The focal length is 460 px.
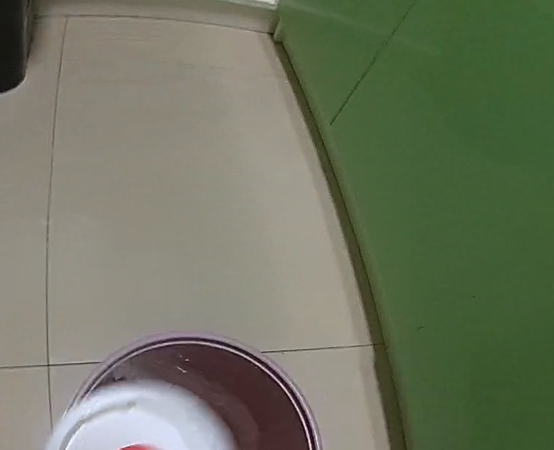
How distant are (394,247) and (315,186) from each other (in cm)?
21.8

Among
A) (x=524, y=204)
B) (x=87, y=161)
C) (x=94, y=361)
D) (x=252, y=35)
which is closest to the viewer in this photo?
(x=524, y=204)

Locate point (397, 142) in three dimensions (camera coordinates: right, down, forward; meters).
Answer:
(0.170, -0.123, 0.626)

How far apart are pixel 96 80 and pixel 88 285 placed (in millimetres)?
419

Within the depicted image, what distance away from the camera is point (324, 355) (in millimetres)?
627

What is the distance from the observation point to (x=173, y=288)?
23.38 inches

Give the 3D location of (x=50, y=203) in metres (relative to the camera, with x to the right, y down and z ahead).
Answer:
(-0.317, -0.044, 0.596)

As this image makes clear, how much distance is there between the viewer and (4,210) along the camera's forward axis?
0.563 metres

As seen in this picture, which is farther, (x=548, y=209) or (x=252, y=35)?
(x=252, y=35)

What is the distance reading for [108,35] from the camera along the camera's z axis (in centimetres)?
84.9

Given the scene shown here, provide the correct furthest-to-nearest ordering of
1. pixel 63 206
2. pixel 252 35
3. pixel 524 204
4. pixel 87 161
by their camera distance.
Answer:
pixel 252 35, pixel 87 161, pixel 63 206, pixel 524 204

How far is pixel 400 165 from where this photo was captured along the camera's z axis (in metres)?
0.620

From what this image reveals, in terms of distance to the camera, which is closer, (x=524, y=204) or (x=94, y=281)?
(x=524, y=204)

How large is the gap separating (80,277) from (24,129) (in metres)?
0.294

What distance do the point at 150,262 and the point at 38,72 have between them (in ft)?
1.488

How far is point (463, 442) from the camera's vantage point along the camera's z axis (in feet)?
1.526

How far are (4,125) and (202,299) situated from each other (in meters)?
0.443

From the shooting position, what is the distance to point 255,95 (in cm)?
88.2

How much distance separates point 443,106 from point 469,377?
326 millimetres

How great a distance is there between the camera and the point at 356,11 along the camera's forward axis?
0.702m

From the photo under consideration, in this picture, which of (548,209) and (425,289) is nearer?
(548,209)

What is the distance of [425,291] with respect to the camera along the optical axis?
0.564m

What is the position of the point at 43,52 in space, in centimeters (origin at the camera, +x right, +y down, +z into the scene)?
(-42.6, -36.9, 76.8)
